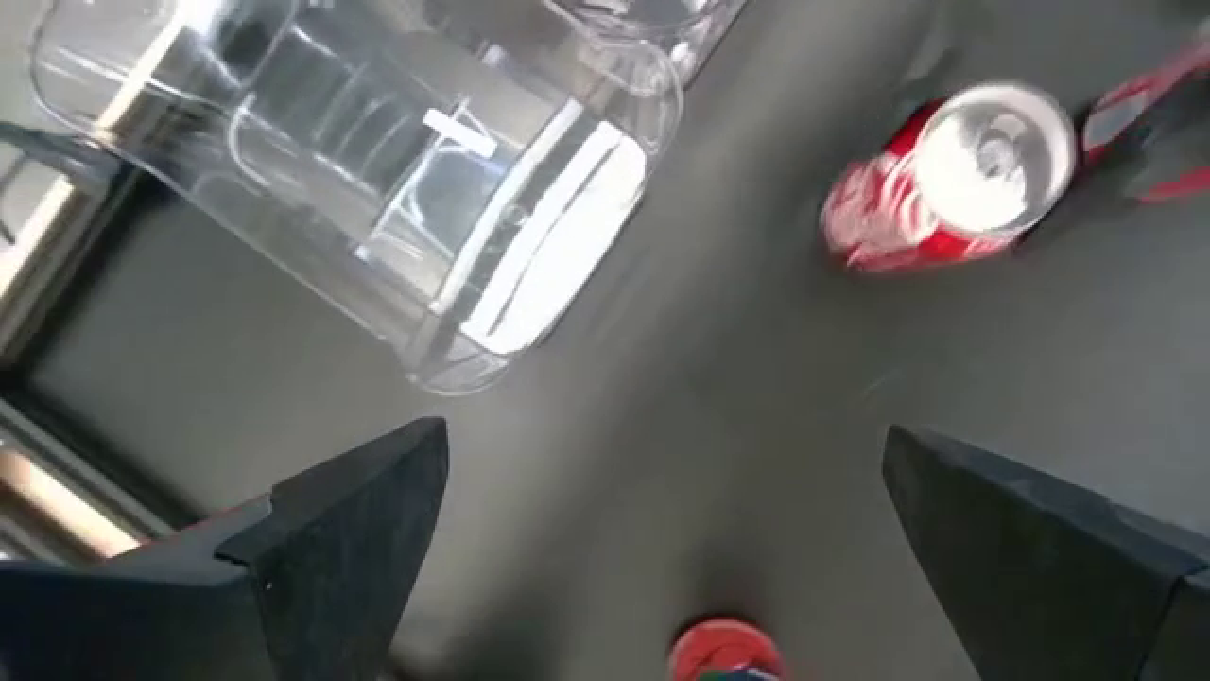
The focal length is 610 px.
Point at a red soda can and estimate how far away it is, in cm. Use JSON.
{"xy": [931, 207], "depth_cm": 23.1}
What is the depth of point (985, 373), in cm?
34.7
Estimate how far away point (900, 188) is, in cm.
24.2
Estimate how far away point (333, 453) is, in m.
0.371
